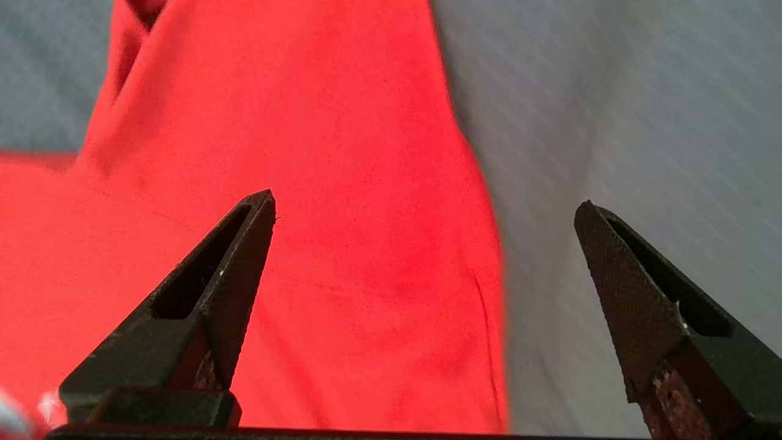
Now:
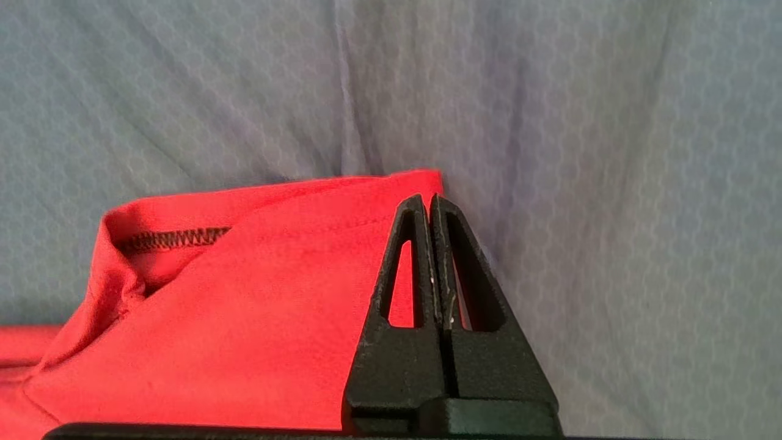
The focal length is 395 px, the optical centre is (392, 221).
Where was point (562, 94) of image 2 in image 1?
[499, 184]
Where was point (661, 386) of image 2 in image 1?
[593, 423]
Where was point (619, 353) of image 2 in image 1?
[557, 396]
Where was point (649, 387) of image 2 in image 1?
[583, 423]
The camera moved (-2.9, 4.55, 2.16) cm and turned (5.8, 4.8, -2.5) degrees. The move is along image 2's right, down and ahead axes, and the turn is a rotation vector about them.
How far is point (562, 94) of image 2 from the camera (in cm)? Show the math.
Match in image 1: (499, 184)
Lens distortion: small
Corrected for the turn = (499, 184) rotated by (-5.8, -4.8, 2.5) degrees = (464, 228)
Disparity in y = 228 - 94 = 134 px
Pixels from centre = 228 - 221 = 7 px
Depth = (focal length × move down - pixels from centre × move ahead) / disparity = (395 × 4.55 - 7 × 2.16) / 134 = (1797.25 - 15.12) / 134 = 1782.13 / 134 = 13.3 cm
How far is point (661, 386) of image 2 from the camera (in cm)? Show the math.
Match in image 1: (593, 423)
Lens distortion: small
Corrected for the turn = (593, 423) rotated by (-5.8, -4.8, 2.5) degrees = (554, 476)
Disparity in x = 554 - 661 = -107 px
Pixels from centre = 554 - 392 = 162 px
Depth = (focal length × move right - pixels from centre × move ahead) / disparity = (395 × (-2.9) - 162 × 2.16) / (-107) = (-1145.5 - 349.92) / (-107) = -1495.42 / (-107) = 14.0 cm
